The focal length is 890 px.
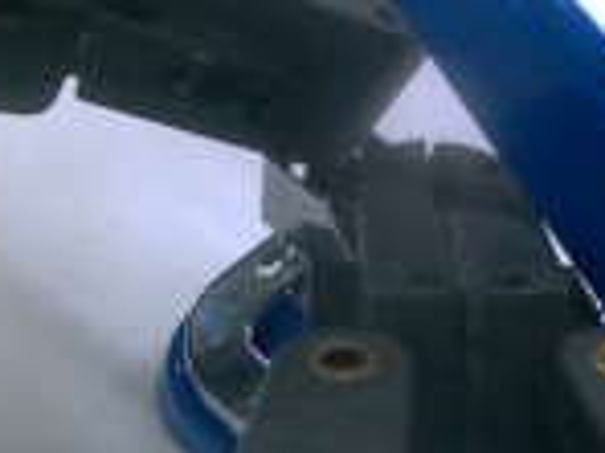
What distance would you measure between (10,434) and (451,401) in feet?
0.287

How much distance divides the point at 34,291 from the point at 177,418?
0.125 ft

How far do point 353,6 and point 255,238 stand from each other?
0.265 ft

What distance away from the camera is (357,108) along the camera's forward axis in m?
0.095

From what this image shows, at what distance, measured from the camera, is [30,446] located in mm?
137

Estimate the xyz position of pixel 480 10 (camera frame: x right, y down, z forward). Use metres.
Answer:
(0.015, -0.018, 0.071)

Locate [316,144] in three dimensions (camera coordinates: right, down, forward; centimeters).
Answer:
(0.2, -0.9, 9.7)

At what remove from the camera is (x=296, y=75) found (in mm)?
90

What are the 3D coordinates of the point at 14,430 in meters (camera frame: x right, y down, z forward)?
(-0.043, 0.030, 0.138)

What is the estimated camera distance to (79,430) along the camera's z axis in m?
0.139

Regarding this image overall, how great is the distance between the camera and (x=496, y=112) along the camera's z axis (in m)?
0.074

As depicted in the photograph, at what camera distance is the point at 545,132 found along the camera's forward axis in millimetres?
72

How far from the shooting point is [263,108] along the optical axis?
0.304 feet

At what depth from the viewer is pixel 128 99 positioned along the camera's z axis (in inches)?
3.96

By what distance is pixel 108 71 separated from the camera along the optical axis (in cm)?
9.9
